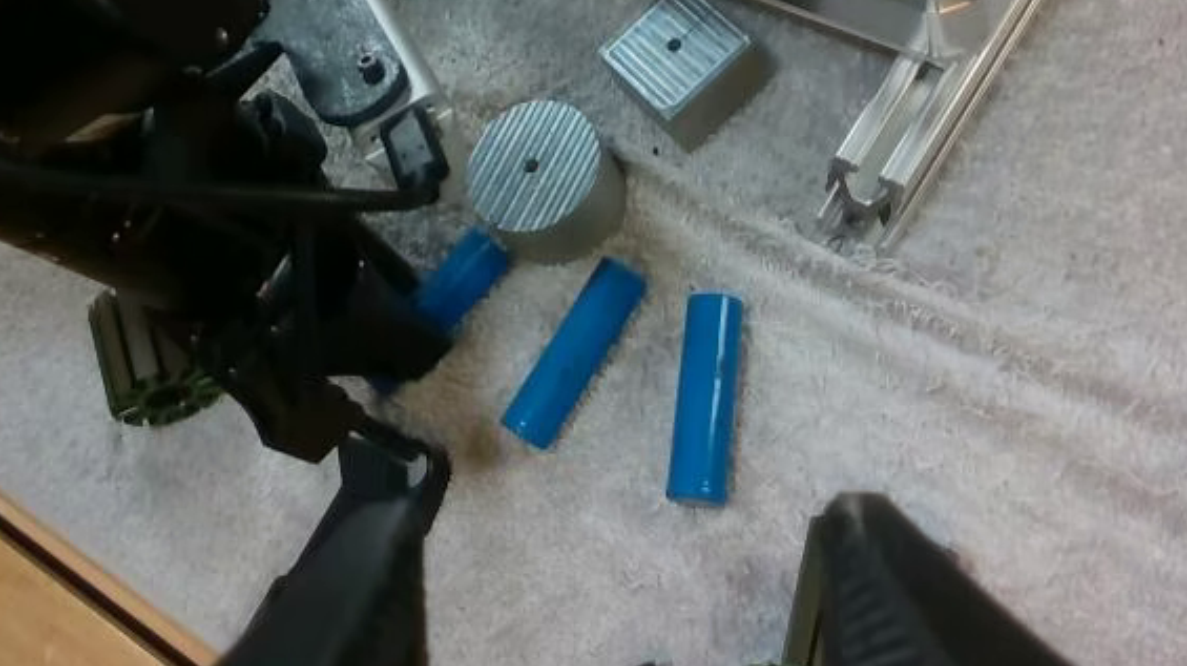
The camera is separated from the blue cylinder at (711, 360) by 39.5 cm.
A grasp on the blue cylinder at (711, 360) requires a jaw opening of about 1.7 cm.
The maximum extent of the blue cylinder at (711, 360) is roughly 6.4 cm.
